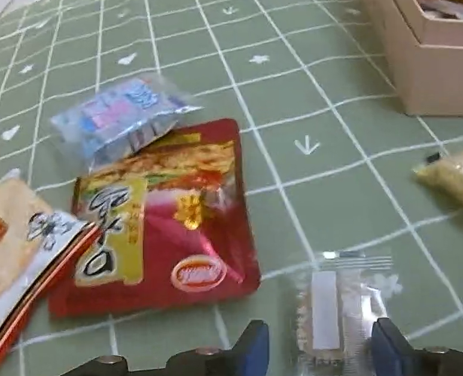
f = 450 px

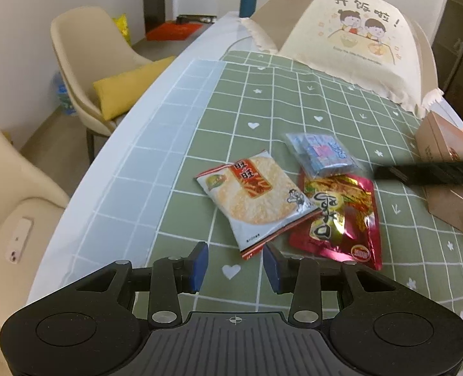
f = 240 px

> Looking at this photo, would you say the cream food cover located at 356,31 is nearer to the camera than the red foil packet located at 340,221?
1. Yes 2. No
2. No
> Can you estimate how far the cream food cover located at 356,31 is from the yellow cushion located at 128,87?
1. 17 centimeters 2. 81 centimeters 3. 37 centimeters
2. 81 centimeters
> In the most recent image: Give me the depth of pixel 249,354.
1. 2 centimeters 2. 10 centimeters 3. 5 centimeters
3. 5 centimeters
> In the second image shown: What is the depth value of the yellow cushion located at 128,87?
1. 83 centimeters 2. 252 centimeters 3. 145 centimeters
1. 83 centimeters
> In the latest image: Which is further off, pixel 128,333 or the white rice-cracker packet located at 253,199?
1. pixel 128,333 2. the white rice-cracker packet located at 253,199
2. the white rice-cracker packet located at 253,199
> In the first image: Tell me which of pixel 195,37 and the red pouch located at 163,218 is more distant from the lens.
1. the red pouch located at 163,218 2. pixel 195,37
2. pixel 195,37
